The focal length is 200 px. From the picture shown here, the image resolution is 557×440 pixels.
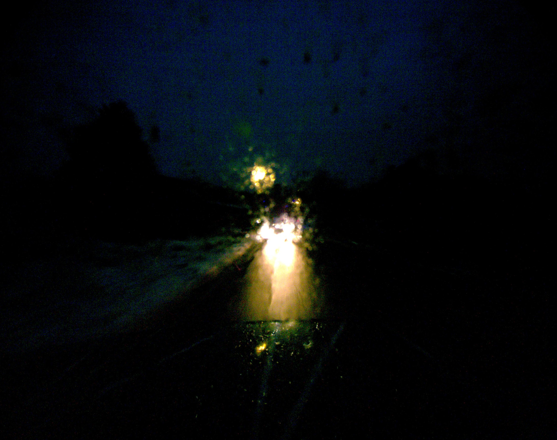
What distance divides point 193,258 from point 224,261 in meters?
2.33

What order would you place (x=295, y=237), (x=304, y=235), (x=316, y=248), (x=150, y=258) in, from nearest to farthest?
(x=150, y=258) < (x=316, y=248) < (x=295, y=237) < (x=304, y=235)

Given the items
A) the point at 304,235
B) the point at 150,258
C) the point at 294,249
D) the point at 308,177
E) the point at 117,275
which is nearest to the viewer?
the point at 117,275

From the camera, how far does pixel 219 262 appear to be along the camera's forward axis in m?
7.86

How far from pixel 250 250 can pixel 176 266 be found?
3924 mm

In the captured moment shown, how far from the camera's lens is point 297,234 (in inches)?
928

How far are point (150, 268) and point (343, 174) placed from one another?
1152 inches

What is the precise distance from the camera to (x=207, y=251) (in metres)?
11.1

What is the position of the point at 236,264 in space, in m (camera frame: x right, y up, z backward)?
(-1.67, -1.63, -7.65)

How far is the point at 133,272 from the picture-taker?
265 inches

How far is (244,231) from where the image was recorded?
26.1 metres

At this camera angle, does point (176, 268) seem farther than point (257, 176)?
No

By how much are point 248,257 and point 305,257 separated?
8.79 ft

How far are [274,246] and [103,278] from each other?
831cm

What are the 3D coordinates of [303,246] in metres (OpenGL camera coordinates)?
(1.63, -1.65, -13.44)

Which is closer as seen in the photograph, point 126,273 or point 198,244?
point 126,273

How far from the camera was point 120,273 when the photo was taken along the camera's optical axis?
6799 millimetres

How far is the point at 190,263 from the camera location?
801 centimetres

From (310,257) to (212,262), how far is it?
14.4 ft

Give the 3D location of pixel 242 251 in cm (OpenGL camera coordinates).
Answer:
(-196, -154, -1037)

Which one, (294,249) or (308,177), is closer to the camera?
(294,249)

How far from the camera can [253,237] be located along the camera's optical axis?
19220 mm

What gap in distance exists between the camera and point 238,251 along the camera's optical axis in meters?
10.3
